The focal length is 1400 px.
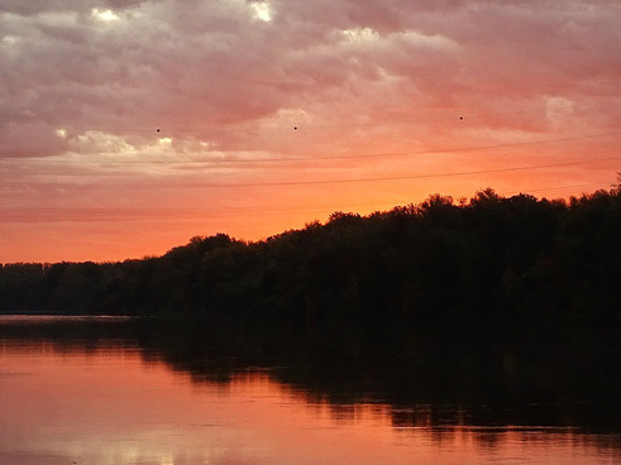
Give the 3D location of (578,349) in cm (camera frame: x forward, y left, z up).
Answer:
(6707, -1288, -562)

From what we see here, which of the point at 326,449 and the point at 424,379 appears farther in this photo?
the point at 424,379

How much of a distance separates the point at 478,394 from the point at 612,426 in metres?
9.03

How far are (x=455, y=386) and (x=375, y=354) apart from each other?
71.6 feet

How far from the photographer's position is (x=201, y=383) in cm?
4861

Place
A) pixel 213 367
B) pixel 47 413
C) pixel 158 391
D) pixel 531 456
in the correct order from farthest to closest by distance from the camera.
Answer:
1. pixel 213 367
2. pixel 158 391
3. pixel 47 413
4. pixel 531 456

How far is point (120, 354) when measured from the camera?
7130cm

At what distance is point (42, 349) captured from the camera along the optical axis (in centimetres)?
7740

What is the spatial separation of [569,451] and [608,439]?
2.39m

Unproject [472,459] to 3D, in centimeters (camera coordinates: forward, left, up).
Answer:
(2688, -312, -437)

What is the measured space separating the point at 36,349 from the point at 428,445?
2030 inches

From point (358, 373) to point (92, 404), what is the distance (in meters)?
14.1

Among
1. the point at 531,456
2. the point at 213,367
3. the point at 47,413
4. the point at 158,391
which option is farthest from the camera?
the point at 213,367

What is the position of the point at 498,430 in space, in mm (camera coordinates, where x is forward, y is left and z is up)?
(31603, -4268, -4484)

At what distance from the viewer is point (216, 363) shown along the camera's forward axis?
61.2 metres

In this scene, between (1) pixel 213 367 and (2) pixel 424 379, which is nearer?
(2) pixel 424 379

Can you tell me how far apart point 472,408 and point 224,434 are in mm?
7729

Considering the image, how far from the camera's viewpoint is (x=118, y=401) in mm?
41960

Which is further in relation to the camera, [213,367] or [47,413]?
[213,367]

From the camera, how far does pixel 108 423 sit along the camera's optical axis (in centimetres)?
3514

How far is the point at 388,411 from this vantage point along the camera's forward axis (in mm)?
36783

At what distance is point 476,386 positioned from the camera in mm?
44502

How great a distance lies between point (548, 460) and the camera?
1047 inches
